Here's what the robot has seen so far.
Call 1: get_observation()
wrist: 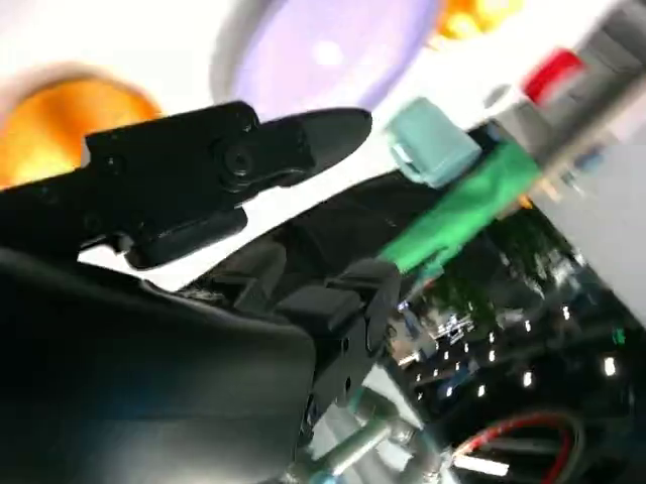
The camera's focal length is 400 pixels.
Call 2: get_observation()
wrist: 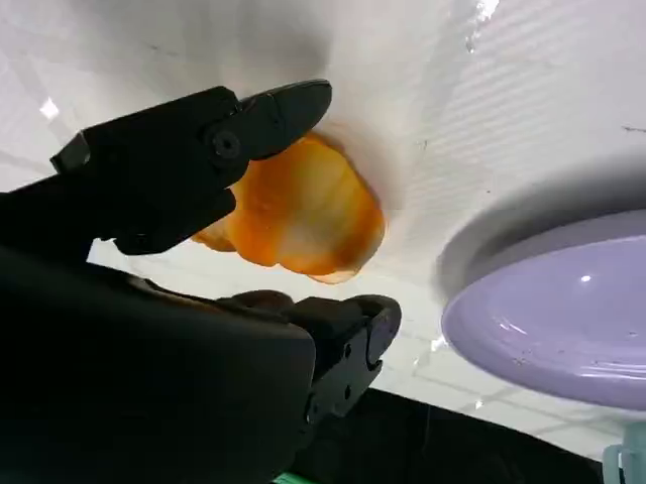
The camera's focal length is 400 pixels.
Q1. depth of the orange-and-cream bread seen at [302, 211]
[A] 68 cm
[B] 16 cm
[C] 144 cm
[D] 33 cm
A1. [B] 16 cm

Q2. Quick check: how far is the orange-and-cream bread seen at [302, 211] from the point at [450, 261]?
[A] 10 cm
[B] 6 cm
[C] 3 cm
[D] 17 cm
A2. [A] 10 cm

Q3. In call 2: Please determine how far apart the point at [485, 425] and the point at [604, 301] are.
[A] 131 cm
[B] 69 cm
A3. [B] 69 cm

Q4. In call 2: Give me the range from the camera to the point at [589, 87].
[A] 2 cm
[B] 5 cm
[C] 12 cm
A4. [C] 12 cm

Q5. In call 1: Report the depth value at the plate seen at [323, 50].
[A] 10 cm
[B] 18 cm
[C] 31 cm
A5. [C] 31 cm

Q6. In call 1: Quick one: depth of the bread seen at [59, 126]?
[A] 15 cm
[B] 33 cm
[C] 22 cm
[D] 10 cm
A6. [C] 22 cm

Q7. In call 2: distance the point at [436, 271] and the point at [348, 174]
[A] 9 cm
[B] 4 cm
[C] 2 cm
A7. [A] 9 cm

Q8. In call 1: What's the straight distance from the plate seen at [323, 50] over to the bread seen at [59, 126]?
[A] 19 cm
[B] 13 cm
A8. [A] 19 cm

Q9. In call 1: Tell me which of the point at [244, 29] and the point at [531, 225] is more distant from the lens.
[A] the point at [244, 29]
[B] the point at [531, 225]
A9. [B] the point at [531, 225]

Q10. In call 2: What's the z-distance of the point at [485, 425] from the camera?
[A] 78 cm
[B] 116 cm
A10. [A] 78 cm

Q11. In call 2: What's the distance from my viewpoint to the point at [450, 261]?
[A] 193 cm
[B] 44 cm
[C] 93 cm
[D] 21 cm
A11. [D] 21 cm

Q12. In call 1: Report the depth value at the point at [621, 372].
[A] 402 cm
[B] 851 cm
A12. [A] 402 cm

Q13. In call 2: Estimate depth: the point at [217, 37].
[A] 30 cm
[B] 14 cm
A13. [B] 14 cm

